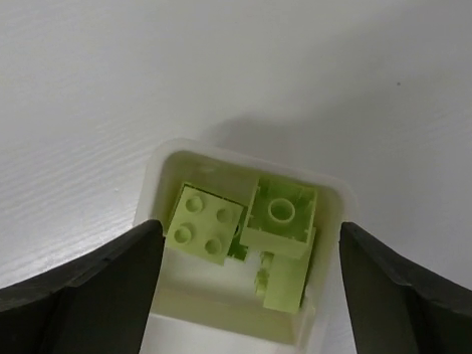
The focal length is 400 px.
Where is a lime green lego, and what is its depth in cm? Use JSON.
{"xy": [281, 210], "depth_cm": 18.7}
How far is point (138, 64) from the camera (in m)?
0.23
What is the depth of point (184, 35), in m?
0.23
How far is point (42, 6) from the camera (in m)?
0.23
